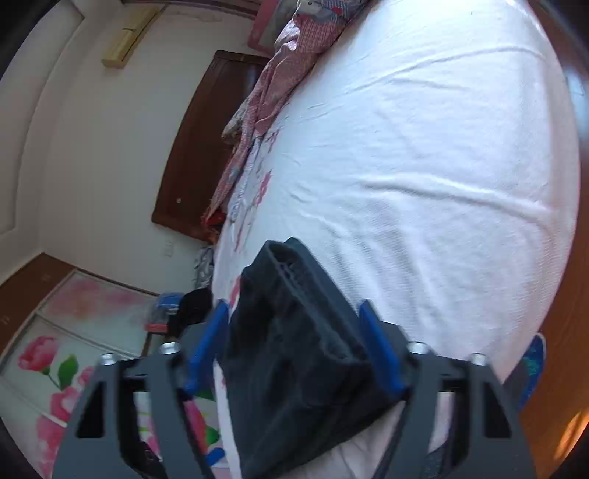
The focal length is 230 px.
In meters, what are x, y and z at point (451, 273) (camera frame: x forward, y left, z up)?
(0.111, -0.092, -0.016)

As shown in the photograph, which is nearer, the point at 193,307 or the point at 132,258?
the point at 193,307

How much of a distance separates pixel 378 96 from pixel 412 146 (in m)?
0.101

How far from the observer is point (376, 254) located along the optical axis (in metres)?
0.174

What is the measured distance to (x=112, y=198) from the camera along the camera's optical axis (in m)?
1.634

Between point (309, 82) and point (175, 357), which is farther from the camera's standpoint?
point (309, 82)

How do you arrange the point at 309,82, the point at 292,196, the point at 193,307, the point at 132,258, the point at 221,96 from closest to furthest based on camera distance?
the point at 292,196
the point at 309,82
the point at 193,307
the point at 221,96
the point at 132,258

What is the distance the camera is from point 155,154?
166.9 centimetres

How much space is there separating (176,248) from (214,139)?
108.8 centimetres

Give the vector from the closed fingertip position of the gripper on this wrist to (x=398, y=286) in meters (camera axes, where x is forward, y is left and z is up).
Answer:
(0.016, -0.071, 0.009)

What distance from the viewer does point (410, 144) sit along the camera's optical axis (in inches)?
6.30

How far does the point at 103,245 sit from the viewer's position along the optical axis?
1725mm

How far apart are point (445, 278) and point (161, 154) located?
7.299 ft

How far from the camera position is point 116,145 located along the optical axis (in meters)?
1.495

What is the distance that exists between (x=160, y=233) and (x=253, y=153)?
4.702 feet

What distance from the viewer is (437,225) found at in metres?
0.127

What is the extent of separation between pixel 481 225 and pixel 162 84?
96.46 inches

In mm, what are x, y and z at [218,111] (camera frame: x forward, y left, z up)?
(1678, 677, 1208)

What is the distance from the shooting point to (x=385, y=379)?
0.070 m

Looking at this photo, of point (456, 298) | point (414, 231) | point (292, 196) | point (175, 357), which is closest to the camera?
point (175, 357)

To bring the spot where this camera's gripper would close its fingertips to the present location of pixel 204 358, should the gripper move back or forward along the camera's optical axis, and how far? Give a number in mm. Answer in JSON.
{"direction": "back", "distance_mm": 57}

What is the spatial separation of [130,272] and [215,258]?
137.1 centimetres

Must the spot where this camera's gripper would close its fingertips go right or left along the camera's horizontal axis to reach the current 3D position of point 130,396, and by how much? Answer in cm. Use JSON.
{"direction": "left", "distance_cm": 6.1}

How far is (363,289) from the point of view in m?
0.176

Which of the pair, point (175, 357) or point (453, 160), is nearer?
point (175, 357)

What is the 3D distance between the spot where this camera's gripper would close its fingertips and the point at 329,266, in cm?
10.9

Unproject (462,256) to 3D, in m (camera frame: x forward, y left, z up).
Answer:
(0.106, -0.097, -0.005)
